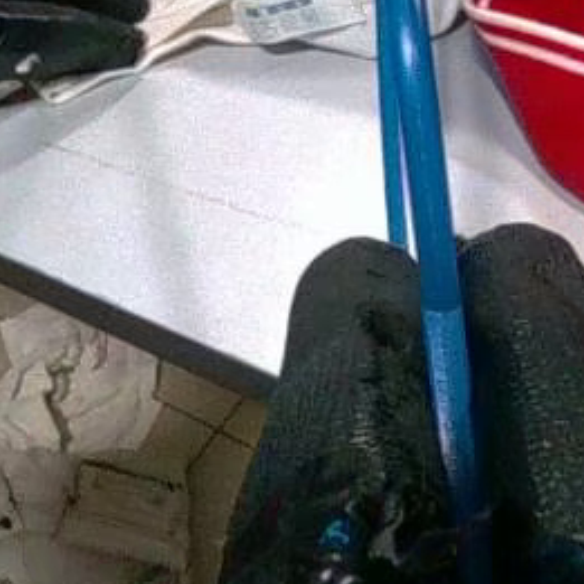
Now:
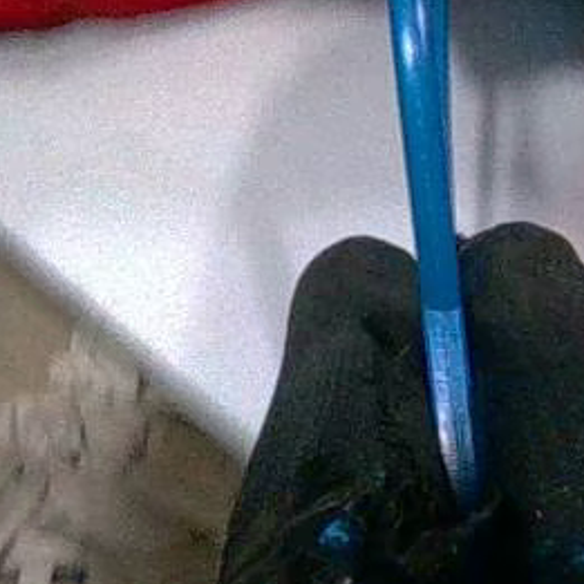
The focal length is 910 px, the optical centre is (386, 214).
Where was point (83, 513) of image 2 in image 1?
[24, 572]
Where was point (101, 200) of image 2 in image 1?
[29, 194]
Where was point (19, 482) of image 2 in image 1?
out of view
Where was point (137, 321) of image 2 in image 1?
[82, 281]
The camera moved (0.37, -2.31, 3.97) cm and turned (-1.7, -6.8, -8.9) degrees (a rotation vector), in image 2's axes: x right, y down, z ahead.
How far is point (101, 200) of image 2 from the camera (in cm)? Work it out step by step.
Same point in image 1: (29, 194)
Lens distortion: small
Corrected for the turn = (29, 194) rotated by (1.7, 6.8, 8.9) degrees = (157, 123)
Disparity in y = 123 - 200 = -77 px
Pixels from centre = 123 - 214 = -91 px
Depth = (focal length * move down - pixels from centre * move ahead) / disparity = (910 * (-2.31) - (-91) * 3.97) / (-77) = (-2102.1 - (-361.27)) / (-77) = -1740.83 / (-77) = 22.6 cm
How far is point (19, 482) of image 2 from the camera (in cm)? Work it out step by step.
Same point in image 1: out of view, so can't triangulate
Estimated depth ≈ 94.8 cm
